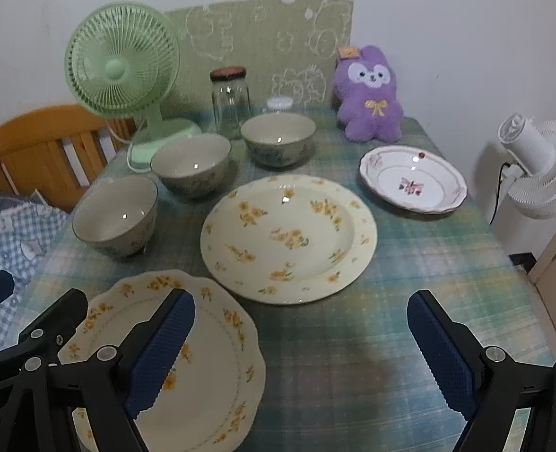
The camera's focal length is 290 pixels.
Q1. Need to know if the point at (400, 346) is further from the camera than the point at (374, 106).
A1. no

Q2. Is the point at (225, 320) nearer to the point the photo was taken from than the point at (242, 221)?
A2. yes

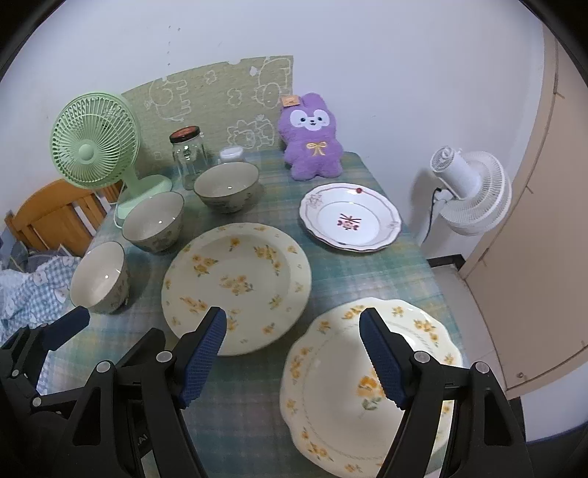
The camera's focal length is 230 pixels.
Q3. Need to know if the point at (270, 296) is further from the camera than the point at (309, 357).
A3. yes

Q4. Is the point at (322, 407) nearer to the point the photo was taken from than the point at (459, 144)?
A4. yes

